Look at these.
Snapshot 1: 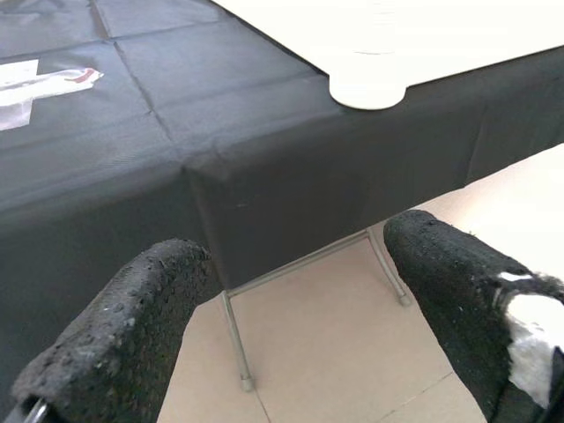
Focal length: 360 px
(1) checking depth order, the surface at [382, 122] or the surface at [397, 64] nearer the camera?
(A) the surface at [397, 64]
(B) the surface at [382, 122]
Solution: (A)
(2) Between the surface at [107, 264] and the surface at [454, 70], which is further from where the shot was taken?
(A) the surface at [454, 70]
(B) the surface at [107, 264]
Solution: (A)
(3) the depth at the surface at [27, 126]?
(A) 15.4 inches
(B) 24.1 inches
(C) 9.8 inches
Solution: (C)
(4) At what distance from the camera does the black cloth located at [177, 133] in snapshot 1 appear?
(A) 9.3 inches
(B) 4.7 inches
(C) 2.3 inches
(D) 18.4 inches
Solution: (A)
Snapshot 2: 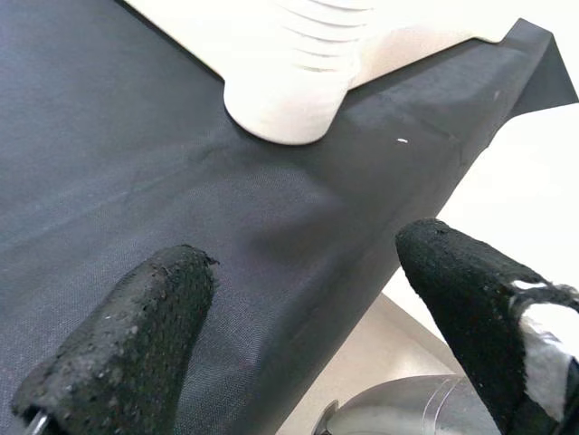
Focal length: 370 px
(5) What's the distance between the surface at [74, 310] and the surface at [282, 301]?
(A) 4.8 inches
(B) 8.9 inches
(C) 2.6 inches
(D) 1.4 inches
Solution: (C)
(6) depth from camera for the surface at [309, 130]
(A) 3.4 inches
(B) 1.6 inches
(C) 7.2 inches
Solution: (C)
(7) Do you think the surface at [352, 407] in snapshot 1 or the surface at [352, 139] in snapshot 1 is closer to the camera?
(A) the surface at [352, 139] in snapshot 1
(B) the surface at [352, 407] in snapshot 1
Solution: (A)
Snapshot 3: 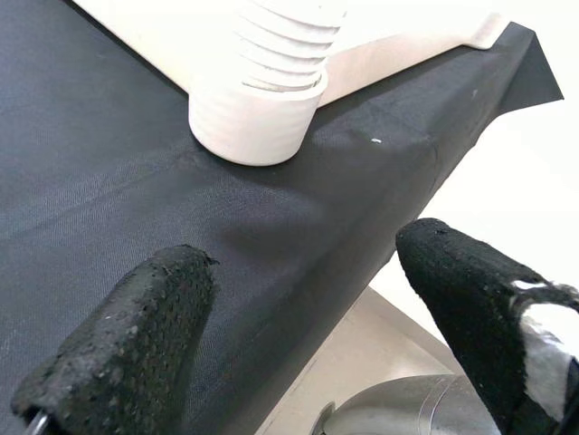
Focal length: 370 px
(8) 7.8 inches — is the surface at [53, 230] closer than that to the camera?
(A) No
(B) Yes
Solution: (B)
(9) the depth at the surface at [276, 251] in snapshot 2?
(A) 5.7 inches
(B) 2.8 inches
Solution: (A)
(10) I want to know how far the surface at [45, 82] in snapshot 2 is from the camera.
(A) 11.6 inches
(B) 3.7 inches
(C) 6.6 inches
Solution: (C)
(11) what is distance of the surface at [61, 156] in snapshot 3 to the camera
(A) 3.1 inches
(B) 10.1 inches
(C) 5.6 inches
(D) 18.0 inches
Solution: (C)
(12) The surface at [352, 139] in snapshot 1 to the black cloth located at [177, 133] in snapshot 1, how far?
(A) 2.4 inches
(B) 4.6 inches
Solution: (B)
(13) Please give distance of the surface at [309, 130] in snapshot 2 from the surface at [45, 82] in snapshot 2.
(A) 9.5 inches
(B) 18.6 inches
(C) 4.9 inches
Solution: (C)
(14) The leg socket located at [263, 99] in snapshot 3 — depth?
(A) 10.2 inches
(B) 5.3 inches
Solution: (B)
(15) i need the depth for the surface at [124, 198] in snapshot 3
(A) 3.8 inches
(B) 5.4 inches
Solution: (B)
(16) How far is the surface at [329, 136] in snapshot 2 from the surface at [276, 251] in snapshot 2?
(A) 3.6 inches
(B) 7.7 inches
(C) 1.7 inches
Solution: (A)
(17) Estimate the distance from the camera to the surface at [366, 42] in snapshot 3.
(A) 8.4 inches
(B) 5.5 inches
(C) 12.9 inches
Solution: (A)
